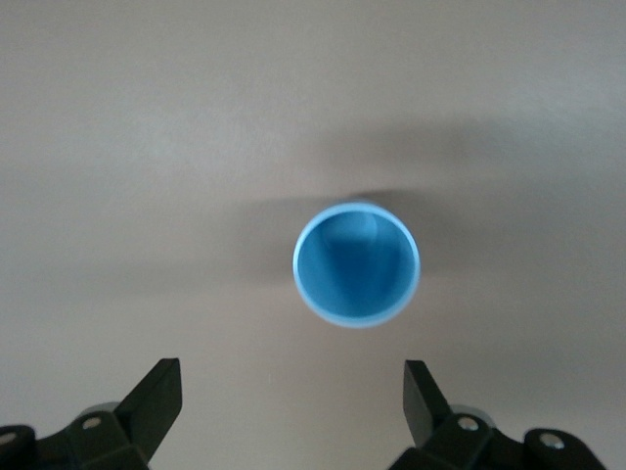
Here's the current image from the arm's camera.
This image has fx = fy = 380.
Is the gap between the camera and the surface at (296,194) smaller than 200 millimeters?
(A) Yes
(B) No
B

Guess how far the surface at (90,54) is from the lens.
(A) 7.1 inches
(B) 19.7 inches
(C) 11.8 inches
C

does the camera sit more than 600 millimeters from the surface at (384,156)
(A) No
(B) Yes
A

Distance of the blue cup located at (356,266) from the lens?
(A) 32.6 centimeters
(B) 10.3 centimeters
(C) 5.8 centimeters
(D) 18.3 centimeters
A

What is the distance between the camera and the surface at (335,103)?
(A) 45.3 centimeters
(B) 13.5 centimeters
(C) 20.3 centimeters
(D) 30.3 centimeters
D

